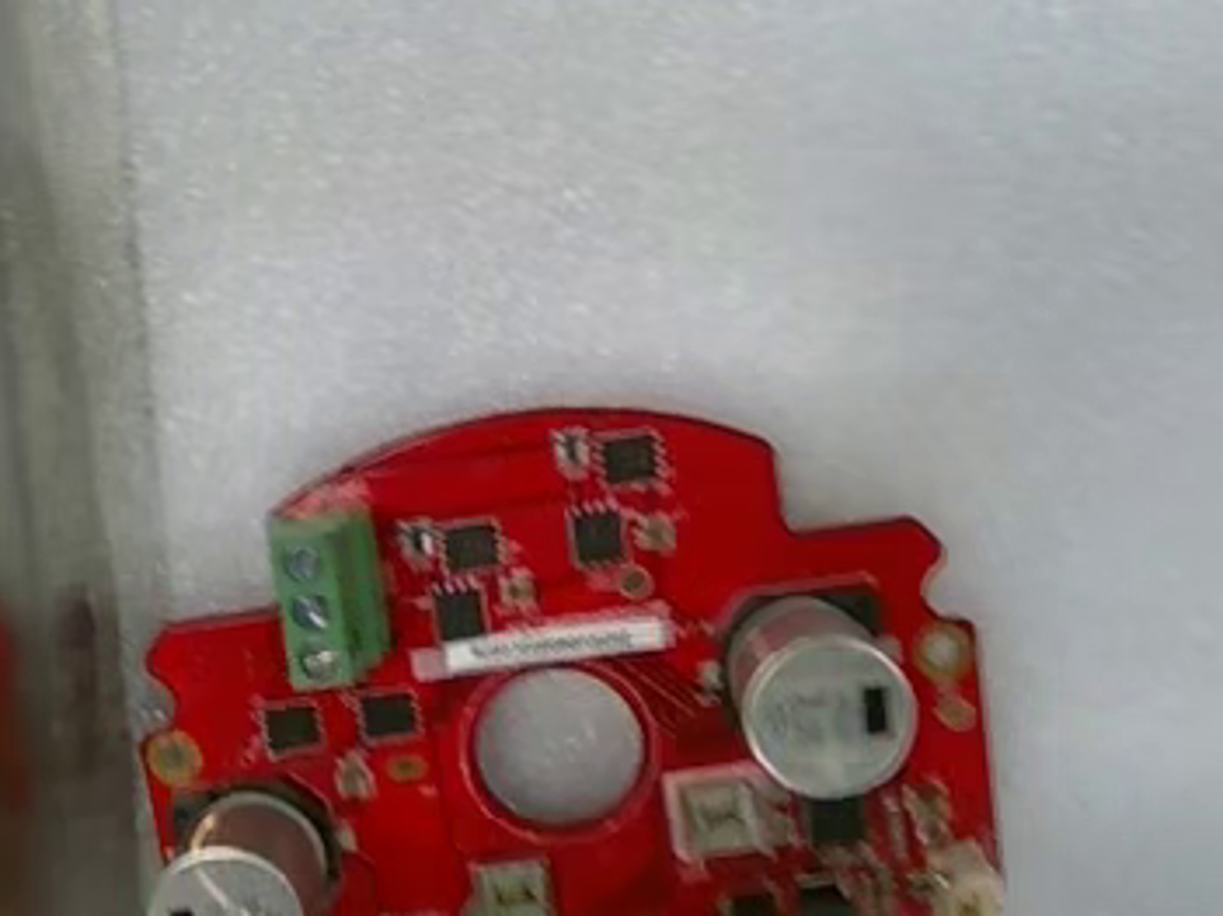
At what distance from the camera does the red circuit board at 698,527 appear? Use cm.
14.6 cm.

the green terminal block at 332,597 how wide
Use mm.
11 mm.

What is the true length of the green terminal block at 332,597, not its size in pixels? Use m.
0.018 m.

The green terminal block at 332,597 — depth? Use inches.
5.6 in.

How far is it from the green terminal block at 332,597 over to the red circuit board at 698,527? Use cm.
3.9 cm.

